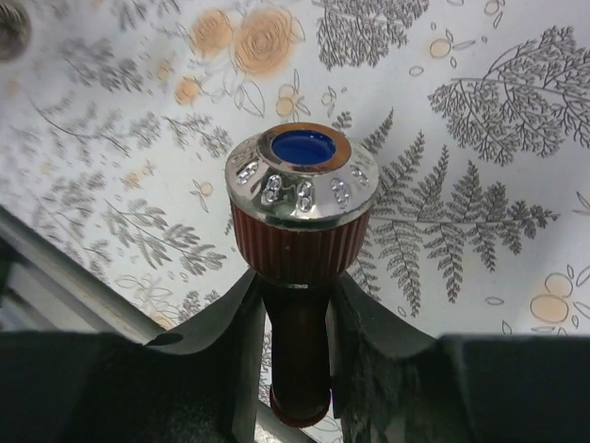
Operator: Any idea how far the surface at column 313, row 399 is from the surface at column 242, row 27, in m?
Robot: About 0.202 meters, straight-line.
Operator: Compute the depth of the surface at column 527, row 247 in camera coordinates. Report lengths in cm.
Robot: 14.9 centimeters from the camera.
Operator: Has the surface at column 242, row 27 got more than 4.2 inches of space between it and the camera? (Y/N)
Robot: Y
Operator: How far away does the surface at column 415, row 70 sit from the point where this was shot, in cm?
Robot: 17.3 centimeters or so.
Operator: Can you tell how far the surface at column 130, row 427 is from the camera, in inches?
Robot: Depth: 1.4 inches.
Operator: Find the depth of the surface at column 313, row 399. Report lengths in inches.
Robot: Around 4.3 inches.
